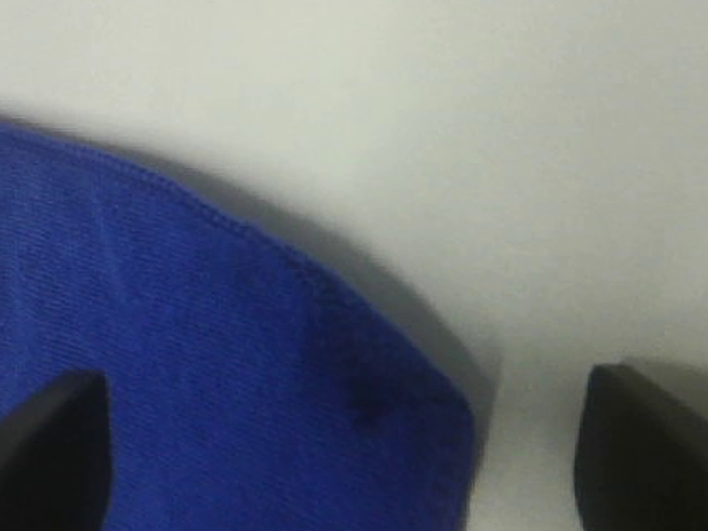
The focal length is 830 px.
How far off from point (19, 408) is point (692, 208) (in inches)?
3.79

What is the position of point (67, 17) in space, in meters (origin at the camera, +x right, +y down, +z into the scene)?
(-0.064, -0.055, 0.183)

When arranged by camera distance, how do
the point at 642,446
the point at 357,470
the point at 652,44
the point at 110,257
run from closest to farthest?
the point at 642,446, the point at 652,44, the point at 357,470, the point at 110,257

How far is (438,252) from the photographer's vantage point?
0.143 metres

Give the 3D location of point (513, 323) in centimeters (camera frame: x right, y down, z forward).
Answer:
(2.6, 0.9, 13.7)

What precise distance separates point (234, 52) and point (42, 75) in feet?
0.179

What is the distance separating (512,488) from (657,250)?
45 mm

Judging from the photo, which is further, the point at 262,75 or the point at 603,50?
the point at 262,75

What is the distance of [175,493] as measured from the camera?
169mm

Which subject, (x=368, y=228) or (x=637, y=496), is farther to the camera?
(x=368, y=228)

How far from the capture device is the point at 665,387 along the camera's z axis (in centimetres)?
12.7

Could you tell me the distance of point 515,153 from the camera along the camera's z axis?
0.135 metres

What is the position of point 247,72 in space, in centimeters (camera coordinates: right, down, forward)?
(-2.1, -3.8, 16.0)

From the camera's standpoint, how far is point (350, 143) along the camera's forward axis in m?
0.150

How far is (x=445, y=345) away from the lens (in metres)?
0.143

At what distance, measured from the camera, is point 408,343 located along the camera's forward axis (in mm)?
142

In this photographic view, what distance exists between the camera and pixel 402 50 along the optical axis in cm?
14.4

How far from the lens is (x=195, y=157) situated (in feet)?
0.551

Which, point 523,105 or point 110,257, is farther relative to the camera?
point 110,257

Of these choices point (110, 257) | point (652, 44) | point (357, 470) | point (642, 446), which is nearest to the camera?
point (642, 446)

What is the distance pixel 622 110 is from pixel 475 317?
0.041m

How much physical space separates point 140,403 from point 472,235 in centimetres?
7.9

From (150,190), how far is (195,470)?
56mm
